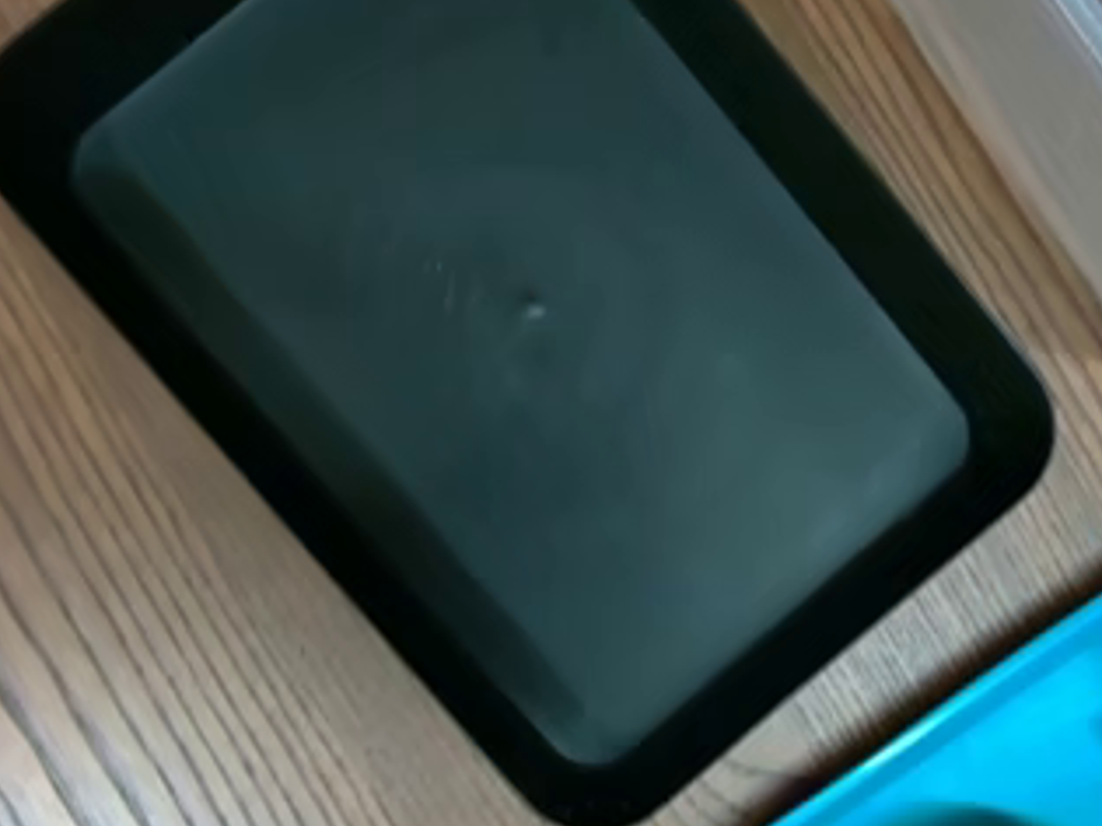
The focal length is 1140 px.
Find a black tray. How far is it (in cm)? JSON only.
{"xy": [596, 743], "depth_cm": 35.3}
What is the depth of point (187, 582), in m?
0.344
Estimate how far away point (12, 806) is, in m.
0.343
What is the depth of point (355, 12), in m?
0.343
